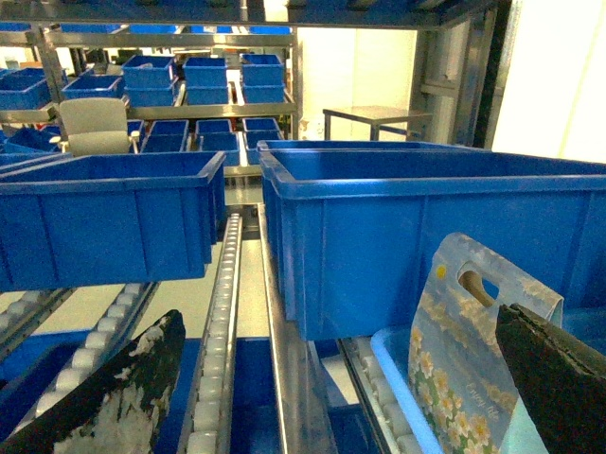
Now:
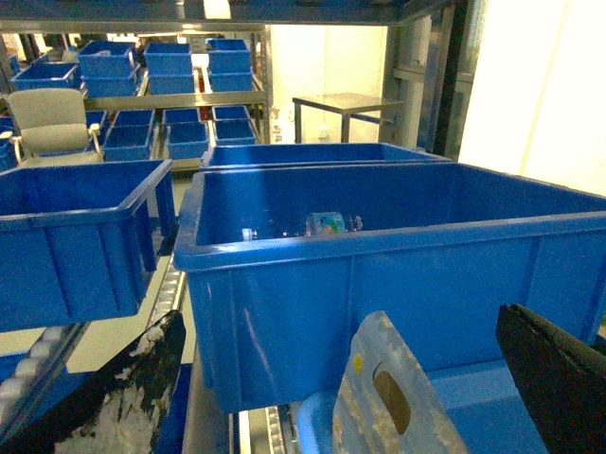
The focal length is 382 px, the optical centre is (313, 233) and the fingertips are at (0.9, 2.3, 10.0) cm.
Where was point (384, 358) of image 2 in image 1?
[468, 260]
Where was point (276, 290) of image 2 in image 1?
[361, 222]
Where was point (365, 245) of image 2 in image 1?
[436, 187]
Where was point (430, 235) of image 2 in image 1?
[493, 183]
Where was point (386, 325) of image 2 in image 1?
[466, 239]
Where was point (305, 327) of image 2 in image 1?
[382, 261]
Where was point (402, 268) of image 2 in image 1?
[467, 211]
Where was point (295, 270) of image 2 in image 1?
[378, 205]
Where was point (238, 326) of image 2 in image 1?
[326, 253]
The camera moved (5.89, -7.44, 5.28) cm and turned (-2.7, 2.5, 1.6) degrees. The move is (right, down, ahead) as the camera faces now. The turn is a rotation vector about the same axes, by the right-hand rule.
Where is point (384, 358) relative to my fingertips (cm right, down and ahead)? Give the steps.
In image 1: (468, 260)
Lens distortion: small
Without the rotation = (468, 260) rotated by (2.7, -2.5, -1.6) degrees = (449, 238)
Disparity in y = 238 − 358 = -120 px
Pixels from centre = 238 − 233 = 5 px
Depth = (focal length × move down − pixels from centre × move ahead) / disparity = (382 × (-7.44) − 5 × 5.28) / (-120) = (-2842.08 − 26.4) / (-120) = -2868.48 / (-120) = 23.9 cm
Right of the camera = (x − centre x) × depth / focal length = (384 − 313) × 23.9 / 382 = 4.4 cm
Down from the camera = (y − centre y) × depth / focal length = (358 − 233) × 23.9 / 382 = 7.8 cm
From the fingertips = (right, down, depth) − fingertips = (4.4, 7.8, 23.9) − (0.9, 2.3, 10.0) = (3.5, 5.5, 13.9) cm
Would the fingertips close on that exact spot? no
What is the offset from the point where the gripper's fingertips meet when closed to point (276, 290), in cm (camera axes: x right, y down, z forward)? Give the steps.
In image 1: (361, 222)
Lens distortion: small
Without the rotation = (361, 222) rotated by (2.7, -2.5, -1.6) degrees = (344, 203)
Disparity in y = 203 − 290 = -87 px
Pixels from centre = 203 − 233 = -30 px
Depth = (focal length × move down − pixels from centre × move ahead) / disparity = (382 × (-7.44) − (-30) × 5.28) / (-87) = (-2842.08 − (-158.4)) / (-87) = -2683.68 / (-87) = 30.8 cm
Right of the camera = (x − centre x) × depth / focal length = (276 − 313) × 30.8 / 382 = -3.0 cm
Down from the camera = (y − centre y) × depth / focal length = (290 − 233) × 30.8 / 382 = 4.6 cm
From the fingertips = (right, down, depth) − fingertips = (-3.0, 4.6, 30.8) − (0.9, 2.3, 10.0) = (-3.9, 2.3, 20.8) cm
Would the fingertips close on that exact spot? no
